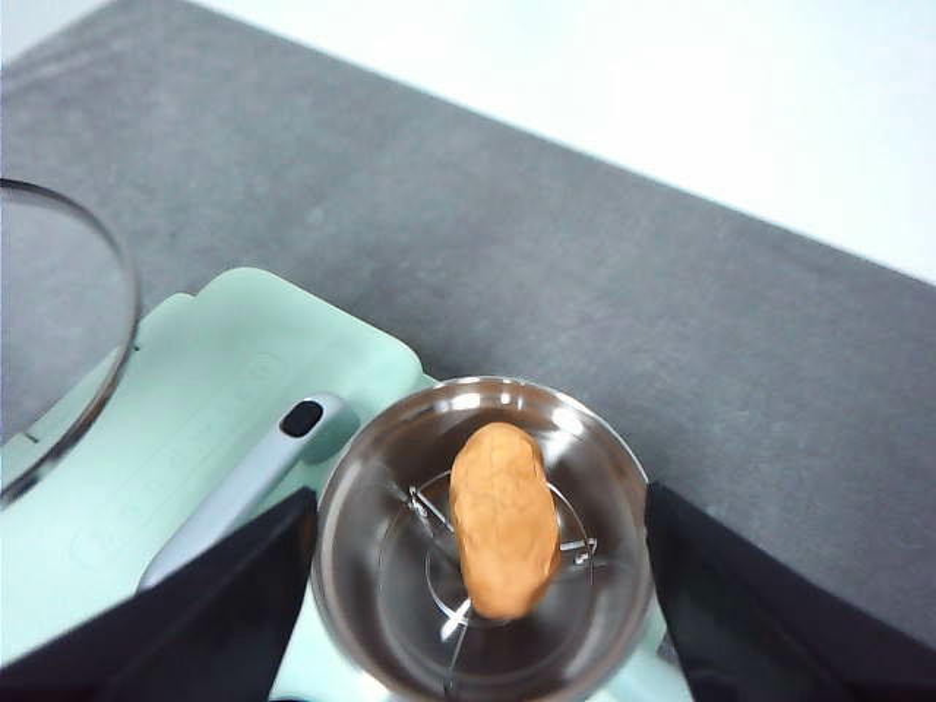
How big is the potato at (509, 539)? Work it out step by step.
True span ≈ 8.8 cm
Edge pixels: (487, 425), (524, 614)
Span in pixels = √((524 - 487)² + (614 - 425)²) = 193 px
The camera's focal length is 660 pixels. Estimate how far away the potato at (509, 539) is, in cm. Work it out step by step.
Depth = focal length × true span / span in pixels = 660 × 8.8 / 193 = 30.1 cm
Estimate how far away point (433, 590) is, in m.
0.320
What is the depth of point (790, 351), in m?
0.512
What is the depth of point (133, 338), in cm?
42.5
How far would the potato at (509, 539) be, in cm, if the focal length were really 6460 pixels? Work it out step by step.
Depth = focal length × true span / span in pixels = 6460 × 8.8 / 193 = 294.5 cm
